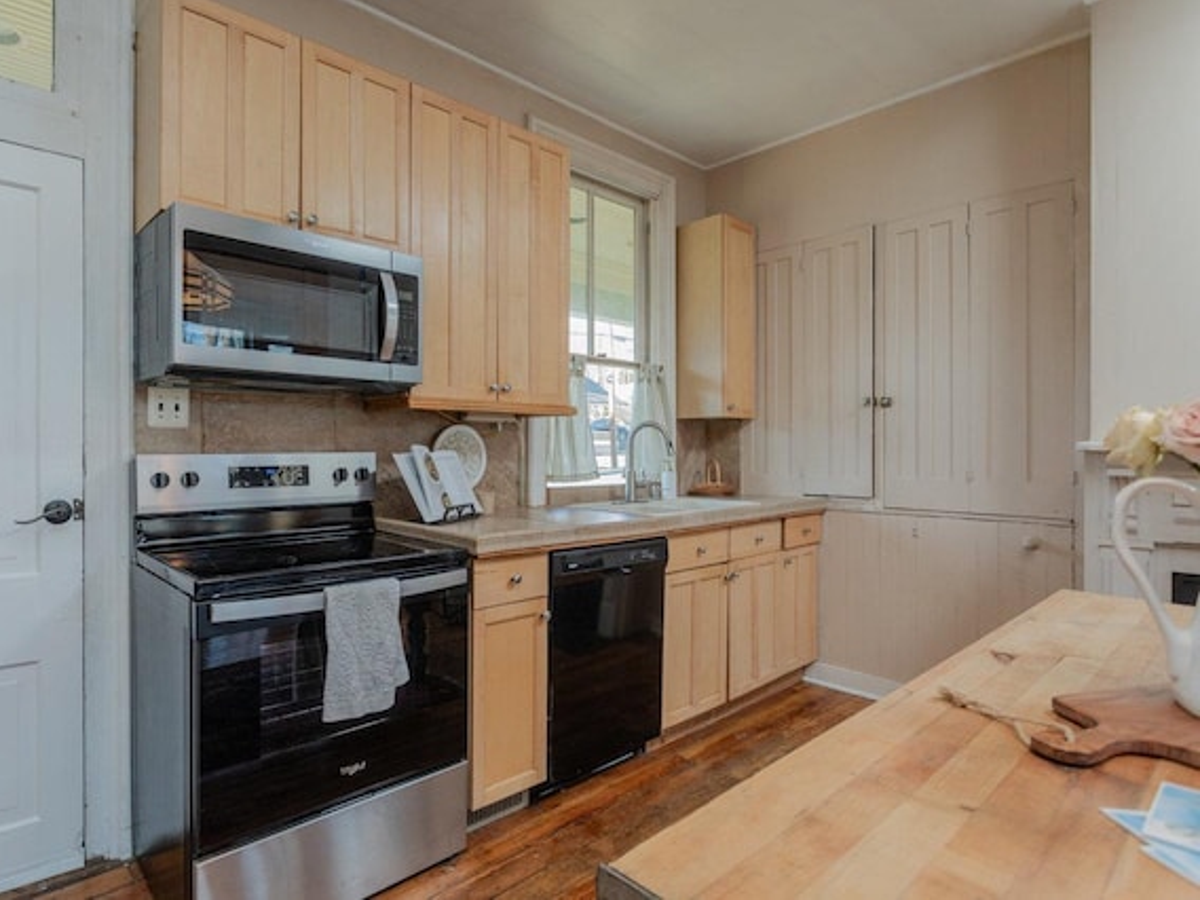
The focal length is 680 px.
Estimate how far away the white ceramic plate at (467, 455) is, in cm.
277.0
